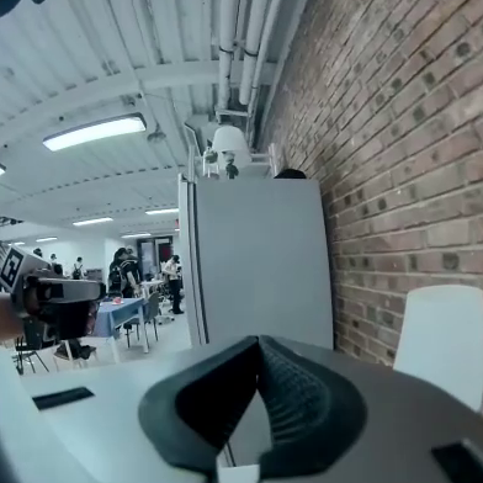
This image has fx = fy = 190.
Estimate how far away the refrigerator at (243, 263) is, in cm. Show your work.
Physical span ≈ 54.8 cm
Edges: (181, 263), (328, 263)
Apparent span = 328 - 181 = 147 px
Distance from the camera = focal length · physical span / apparent span = 190 · 54.8 / 147 = 70.8 cm
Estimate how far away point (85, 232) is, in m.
4.34
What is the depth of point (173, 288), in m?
4.30
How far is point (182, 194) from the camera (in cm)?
62.1
